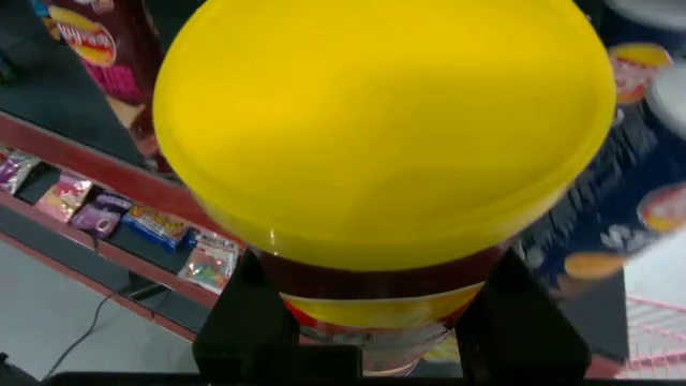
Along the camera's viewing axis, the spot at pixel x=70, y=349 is 112cm out.
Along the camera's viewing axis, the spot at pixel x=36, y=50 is 55cm out.
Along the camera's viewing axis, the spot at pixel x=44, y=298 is 120cm out.
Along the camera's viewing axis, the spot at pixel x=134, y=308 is 113cm out.
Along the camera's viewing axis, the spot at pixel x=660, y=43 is 24cm out.
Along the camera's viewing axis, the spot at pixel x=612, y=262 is 23cm out.
